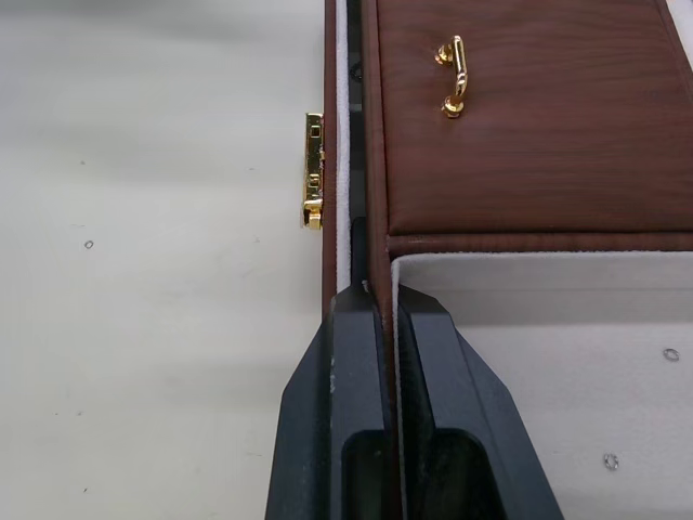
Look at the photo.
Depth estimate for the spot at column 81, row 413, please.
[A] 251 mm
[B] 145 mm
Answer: B
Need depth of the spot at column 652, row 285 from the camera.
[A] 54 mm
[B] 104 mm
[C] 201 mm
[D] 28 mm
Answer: B
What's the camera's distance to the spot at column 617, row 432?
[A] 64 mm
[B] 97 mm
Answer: B
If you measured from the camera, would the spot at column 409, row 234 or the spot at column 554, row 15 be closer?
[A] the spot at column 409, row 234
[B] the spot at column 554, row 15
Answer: A
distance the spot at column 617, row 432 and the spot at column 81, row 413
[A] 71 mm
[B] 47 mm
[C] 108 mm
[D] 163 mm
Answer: D
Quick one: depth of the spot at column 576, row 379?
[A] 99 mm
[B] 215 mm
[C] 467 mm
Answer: A
